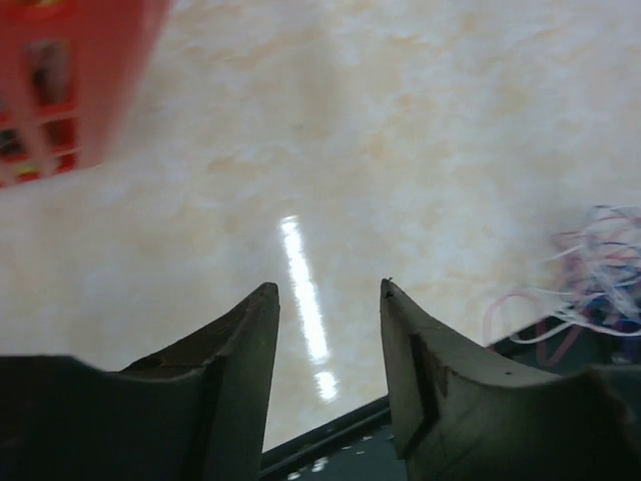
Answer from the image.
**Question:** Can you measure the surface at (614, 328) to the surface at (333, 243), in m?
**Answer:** Somewhere around 0.329 m.

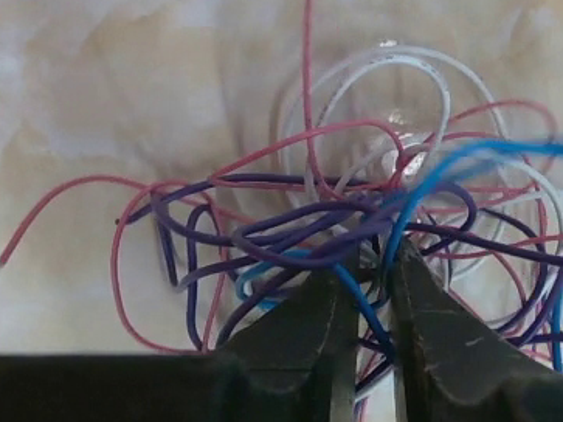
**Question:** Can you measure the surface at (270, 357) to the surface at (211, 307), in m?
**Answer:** Somewhere around 0.075 m.

